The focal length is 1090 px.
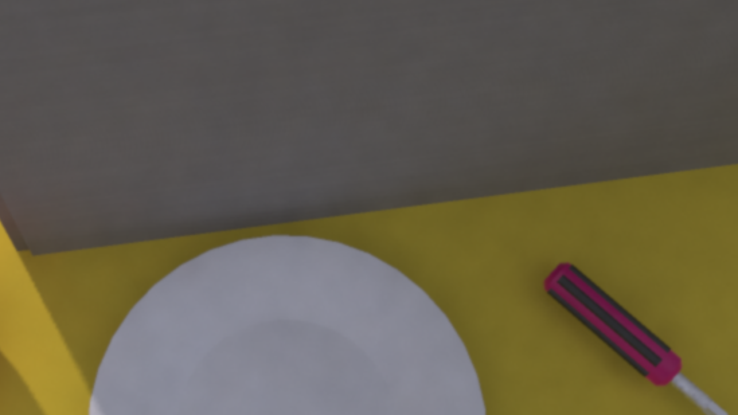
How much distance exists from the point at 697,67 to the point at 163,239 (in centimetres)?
27.3

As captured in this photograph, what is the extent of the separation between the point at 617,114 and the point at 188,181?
0.203 meters

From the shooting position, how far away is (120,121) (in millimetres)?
429

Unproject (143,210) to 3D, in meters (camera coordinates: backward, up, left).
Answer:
(-0.521, -0.001, 0.109)

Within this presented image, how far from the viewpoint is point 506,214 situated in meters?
0.591

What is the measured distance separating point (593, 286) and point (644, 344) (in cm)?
3.7

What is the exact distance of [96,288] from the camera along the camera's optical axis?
54.9 centimetres

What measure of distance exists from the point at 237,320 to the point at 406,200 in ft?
0.359

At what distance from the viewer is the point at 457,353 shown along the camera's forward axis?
544 millimetres

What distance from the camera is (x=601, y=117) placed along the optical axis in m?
0.519

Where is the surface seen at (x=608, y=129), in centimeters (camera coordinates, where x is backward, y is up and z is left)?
(-53.5, 3.8, -11.5)

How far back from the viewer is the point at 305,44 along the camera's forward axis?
15.75 inches

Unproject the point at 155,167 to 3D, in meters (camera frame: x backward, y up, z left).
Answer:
(-0.477, 0.018, 0.095)

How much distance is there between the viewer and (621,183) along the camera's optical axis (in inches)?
23.87

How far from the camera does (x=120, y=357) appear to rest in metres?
0.524

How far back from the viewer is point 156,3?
0.354 metres
